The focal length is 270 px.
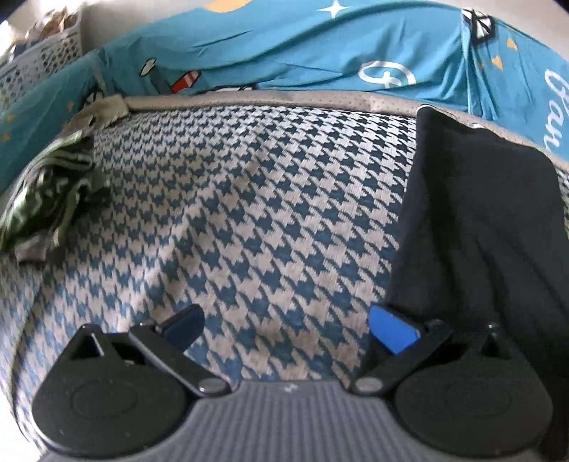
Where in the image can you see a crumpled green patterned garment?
(53, 203)

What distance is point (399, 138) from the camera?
25.1cm

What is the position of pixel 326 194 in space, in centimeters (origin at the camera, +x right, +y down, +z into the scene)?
(3.0, -4.2, 21.5)

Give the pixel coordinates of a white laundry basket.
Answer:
(39, 68)

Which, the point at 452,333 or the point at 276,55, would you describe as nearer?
the point at 452,333

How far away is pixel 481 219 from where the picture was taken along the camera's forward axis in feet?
0.53

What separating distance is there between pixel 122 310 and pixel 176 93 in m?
0.40

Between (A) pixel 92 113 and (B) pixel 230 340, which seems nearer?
(B) pixel 230 340

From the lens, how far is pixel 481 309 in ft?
0.41

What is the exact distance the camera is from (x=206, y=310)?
0.541ft

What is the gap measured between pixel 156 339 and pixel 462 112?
0.38m

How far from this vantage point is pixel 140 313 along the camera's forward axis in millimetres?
157

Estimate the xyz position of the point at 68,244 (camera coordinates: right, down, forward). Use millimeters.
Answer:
(-232, -1, 204)

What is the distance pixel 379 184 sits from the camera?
0.21 meters

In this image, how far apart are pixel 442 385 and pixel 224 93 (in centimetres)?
41.6

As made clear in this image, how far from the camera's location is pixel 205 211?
0.21m

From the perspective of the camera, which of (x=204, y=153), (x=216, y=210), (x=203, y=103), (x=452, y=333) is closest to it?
(x=452, y=333)

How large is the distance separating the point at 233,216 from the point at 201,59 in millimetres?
322

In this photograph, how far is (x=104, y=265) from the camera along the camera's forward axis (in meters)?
0.20
